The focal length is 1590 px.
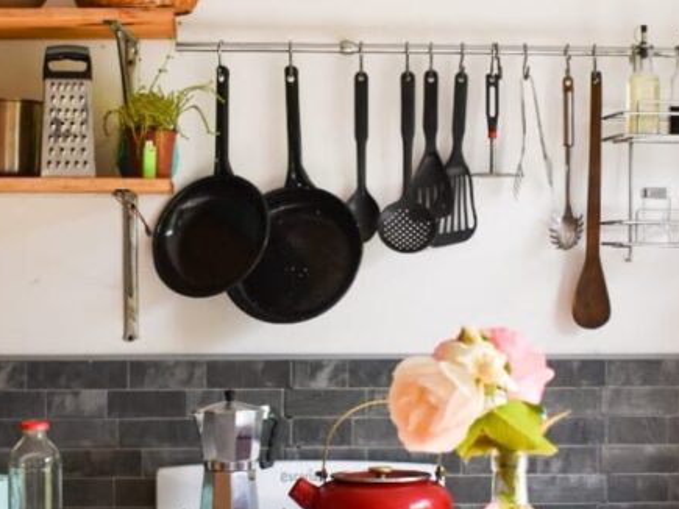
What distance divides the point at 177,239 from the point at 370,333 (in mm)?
523

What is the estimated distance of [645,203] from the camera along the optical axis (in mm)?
3912

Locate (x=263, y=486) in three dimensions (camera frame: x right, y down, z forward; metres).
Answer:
(-0.18, 0.54, 3.73)

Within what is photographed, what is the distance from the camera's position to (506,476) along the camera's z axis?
2.26 metres

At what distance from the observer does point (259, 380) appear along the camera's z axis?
3858 mm

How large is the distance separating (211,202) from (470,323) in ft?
2.28

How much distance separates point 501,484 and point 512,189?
5.68ft

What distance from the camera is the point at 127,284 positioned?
3.76 meters

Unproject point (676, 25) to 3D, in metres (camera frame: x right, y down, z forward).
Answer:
(0.83, -0.57, 3.95)

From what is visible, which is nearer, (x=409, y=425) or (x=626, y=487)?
(x=409, y=425)

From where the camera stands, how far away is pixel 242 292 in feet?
12.5

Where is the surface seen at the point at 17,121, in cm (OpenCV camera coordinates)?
(-73, -30, 359)

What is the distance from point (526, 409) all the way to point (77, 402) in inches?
73.3

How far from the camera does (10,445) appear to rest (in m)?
3.82

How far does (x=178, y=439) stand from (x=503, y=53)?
1.23 meters

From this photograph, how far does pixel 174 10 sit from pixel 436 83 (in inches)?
27.9

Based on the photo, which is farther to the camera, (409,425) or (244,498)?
(244,498)

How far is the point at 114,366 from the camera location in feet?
12.6

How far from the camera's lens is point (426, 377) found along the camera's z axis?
215 centimetres

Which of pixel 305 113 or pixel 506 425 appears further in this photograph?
pixel 305 113

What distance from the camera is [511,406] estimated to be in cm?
221
